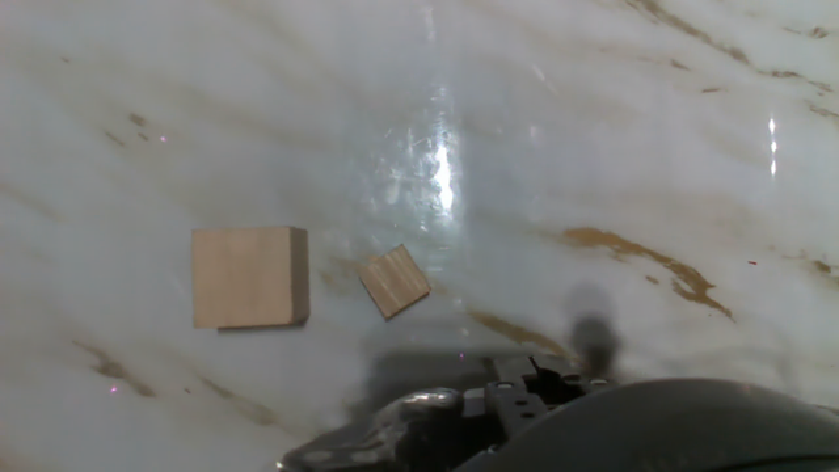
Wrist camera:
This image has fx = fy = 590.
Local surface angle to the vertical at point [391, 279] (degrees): 85 degrees
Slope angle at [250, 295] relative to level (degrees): 1 degree
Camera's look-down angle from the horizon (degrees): 87 degrees
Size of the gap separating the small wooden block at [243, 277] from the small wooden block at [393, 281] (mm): 28 millimetres
